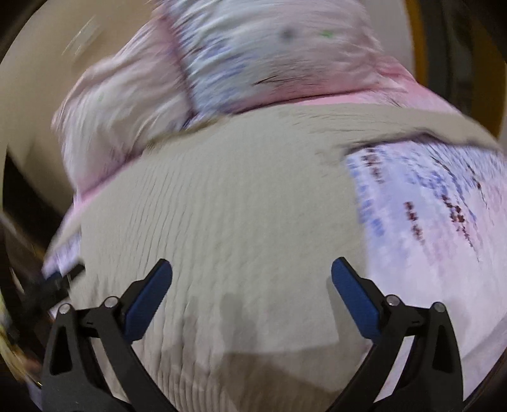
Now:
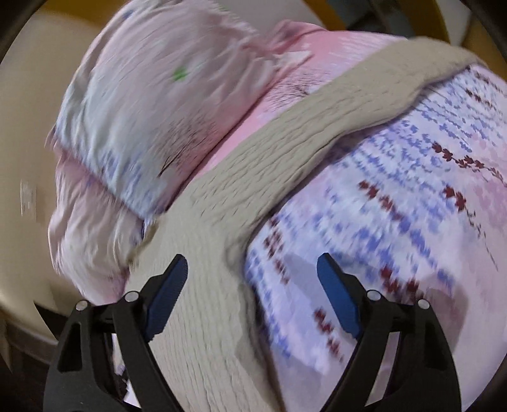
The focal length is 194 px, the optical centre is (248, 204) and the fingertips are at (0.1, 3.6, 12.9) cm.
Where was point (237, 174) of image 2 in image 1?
[339, 116]
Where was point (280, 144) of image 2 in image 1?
[380, 117]
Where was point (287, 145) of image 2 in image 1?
[385, 120]
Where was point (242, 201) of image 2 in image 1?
[344, 130]
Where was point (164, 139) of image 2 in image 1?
[284, 62]
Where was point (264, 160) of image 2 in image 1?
[366, 119]
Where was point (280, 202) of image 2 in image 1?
[376, 143]
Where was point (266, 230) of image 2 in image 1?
[364, 152]
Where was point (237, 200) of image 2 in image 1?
[339, 128]
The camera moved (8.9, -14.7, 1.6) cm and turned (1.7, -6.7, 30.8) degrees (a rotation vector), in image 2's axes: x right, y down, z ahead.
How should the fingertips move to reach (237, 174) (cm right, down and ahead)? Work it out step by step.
In image 1: (339, 116)
Lens distortion: too large to triangulate
Depth: about 20.8 cm
Right of the camera = (x - centre x) * depth / focal length = (237 - 248) * 20.8 / 194 = -1.2 cm
Down from the camera = (y - centre y) * depth / focal length = (174 - 204) * 20.8 / 194 = -3.2 cm
From the fingertips = (right, down, depth) - fingertips = (-1.2, -3.2, 20.8) - (0.1, 3.6, 12.9) = (-1.3, -6.8, 7.9) cm
Between the fingers? no
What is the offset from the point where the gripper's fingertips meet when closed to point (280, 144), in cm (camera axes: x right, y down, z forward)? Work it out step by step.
In image 1: (380, 117)
Lens distortion: too large to triangulate
Depth: about 18.3 cm
Right of the camera: about 3.2 cm
Down from the camera: about -5.9 cm
From the fingertips = (right, down, depth) - fingertips = (3.2, -5.9, 18.3) - (0.1, 3.6, 12.9) = (3.1, -9.5, 5.4) cm
Between the fingers? no
